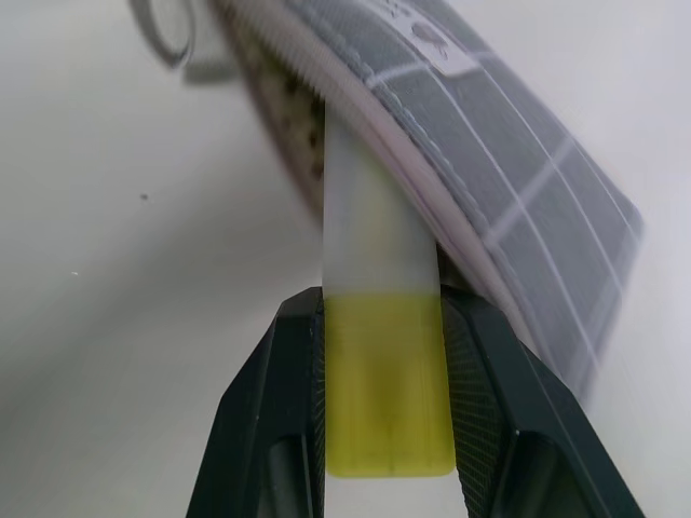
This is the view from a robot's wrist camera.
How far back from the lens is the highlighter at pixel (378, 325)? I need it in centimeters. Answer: Roughly 8.7 centimeters
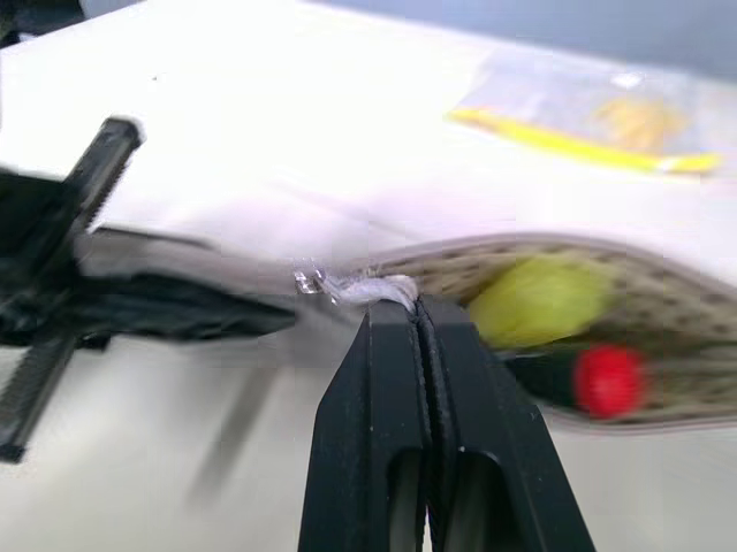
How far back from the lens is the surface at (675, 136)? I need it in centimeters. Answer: Roughly 40.4 centimeters
